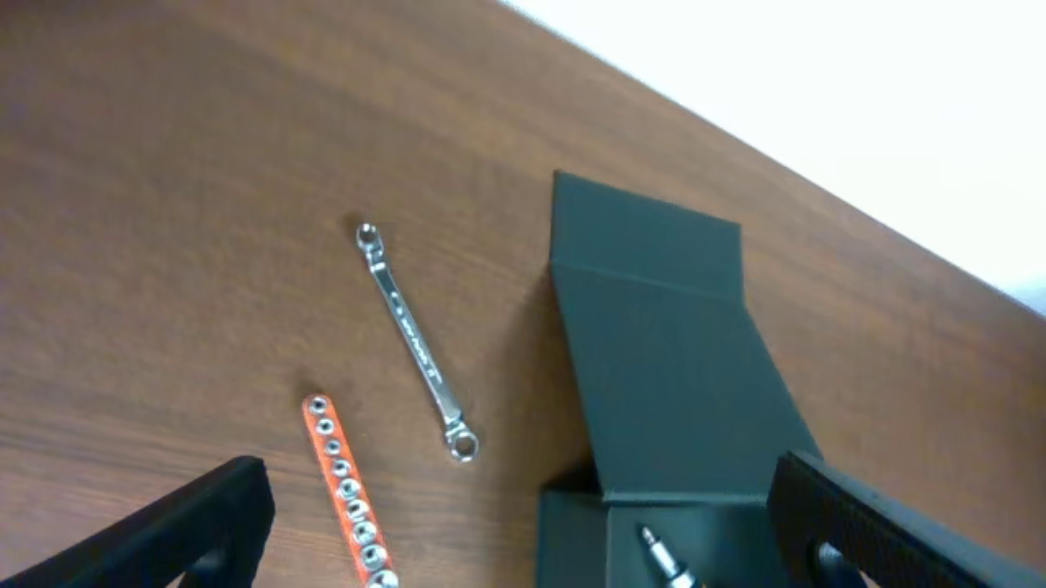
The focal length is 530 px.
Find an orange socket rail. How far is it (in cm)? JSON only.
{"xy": [353, 512], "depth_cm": 29.9}
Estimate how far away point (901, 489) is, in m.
0.53
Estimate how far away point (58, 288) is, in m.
0.28
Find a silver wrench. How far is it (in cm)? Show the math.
Pixel: (463, 441)
Opposite edges: (358, 225), (471, 459)
Size in the image = sqrt((471 - 358)^2 + (459 - 225)^2) = 260 px
Actual size ≈ 17.1 cm
Depth = focal length * actual size / size in the image = 530 * 17.1 / 260 = 34.9 cm
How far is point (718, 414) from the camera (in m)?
0.38
